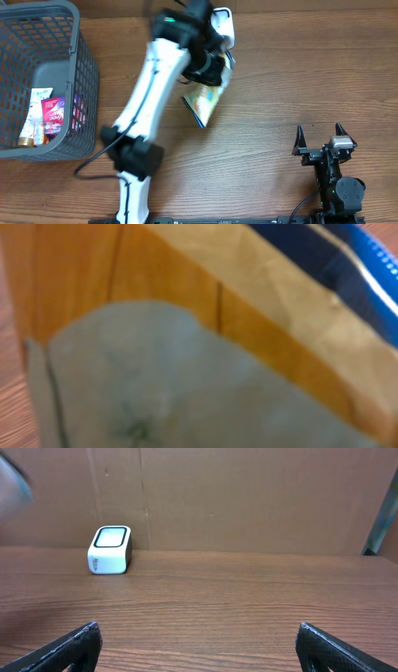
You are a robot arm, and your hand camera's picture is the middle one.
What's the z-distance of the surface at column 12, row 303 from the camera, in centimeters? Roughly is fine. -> Its depth is about 24 centimeters.
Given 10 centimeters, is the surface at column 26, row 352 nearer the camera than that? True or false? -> false
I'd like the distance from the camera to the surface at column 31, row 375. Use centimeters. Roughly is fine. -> 25 centimeters or so.
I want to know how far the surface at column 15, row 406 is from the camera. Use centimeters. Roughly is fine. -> Its depth is about 26 centimeters.
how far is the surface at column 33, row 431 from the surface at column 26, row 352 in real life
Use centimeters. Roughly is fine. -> I'd say 12 centimeters.
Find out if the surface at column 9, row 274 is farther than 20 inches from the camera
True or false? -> false
